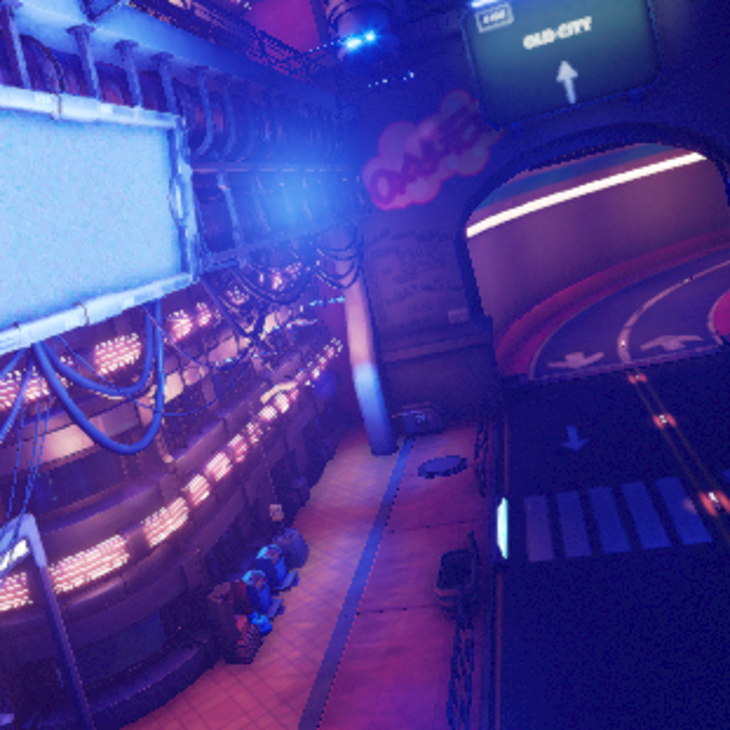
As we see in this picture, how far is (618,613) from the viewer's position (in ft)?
65.6

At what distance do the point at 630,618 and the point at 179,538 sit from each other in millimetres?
11823

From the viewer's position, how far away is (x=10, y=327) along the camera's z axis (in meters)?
8.58

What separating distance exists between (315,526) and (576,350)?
22933 millimetres

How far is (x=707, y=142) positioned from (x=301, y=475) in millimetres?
24047

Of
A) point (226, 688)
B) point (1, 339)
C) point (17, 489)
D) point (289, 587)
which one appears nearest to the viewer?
point (1, 339)

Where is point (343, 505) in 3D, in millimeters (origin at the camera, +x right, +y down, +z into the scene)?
(-960, 5354, 30291)

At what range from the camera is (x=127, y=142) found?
37.6 ft

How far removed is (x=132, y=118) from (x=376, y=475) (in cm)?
2336

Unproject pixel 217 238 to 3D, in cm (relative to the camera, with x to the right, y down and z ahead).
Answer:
(-364, -314, 1781)

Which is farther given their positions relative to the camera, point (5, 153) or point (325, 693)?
point (325, 693)

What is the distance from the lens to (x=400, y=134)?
115ft

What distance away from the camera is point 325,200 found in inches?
1097

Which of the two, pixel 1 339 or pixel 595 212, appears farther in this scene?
pixel 595 212

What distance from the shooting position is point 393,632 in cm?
2100

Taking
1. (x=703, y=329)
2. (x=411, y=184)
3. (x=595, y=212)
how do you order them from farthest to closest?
1. (x=595, y=212)
2. (x=703, y=329)
3. (x=411, y=184)

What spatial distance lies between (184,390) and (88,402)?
4.94 meters

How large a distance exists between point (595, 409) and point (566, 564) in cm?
1343

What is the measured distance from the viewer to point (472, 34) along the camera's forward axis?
32665mm

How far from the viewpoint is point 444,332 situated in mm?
36792

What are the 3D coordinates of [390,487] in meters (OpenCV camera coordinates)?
(0.90, 4.71, 31.00)

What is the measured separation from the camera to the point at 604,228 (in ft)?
208

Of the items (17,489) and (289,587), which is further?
(289,587)
